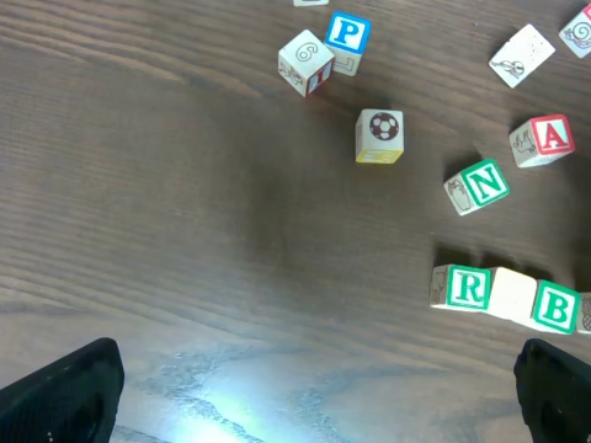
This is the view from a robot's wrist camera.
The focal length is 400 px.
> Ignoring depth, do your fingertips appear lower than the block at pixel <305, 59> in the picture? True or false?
True
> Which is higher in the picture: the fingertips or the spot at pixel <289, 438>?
The fingertips
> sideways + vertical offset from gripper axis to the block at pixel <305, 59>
0.7 cm left, 5.1 cm up
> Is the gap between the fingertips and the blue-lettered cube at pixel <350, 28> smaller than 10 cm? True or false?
False
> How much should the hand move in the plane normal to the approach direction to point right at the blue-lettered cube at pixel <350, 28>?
2.6 cm right, 7.1 cm up
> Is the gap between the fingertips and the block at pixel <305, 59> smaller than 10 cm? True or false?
False
